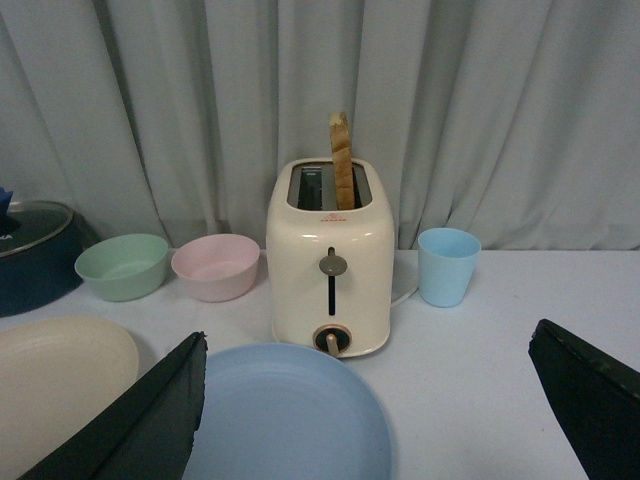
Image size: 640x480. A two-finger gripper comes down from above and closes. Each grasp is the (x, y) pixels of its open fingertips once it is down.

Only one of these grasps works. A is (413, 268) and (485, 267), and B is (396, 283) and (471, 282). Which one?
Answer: A

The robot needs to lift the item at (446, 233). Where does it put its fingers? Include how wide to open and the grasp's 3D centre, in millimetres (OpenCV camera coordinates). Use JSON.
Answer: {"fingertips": [[410, 253], [482, 267]], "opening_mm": 90, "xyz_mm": [159, 20, 506]}

